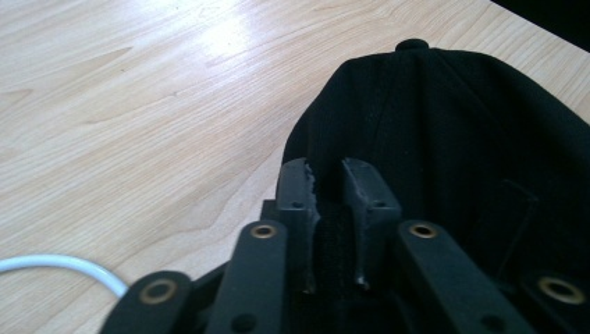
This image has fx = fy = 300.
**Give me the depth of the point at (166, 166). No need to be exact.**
0.18 m

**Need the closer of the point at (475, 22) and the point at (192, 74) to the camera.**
The point at (192, 74)

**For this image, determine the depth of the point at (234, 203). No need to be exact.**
0.17 m

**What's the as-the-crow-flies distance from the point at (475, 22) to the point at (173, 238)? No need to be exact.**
0.31 m

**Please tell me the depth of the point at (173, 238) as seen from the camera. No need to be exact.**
0.16 m

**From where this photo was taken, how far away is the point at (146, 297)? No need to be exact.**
0.06 m

